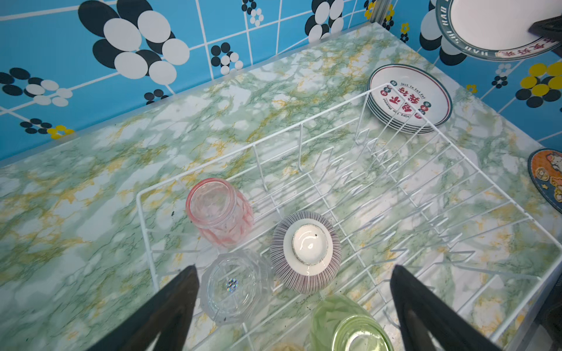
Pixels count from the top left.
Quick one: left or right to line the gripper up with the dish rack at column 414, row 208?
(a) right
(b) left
(a) right
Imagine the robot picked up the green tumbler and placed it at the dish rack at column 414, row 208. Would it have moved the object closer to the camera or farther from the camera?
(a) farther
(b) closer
(a) farther
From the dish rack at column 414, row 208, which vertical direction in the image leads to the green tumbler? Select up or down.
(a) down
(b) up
(a) down
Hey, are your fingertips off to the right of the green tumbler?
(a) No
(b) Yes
(a) No
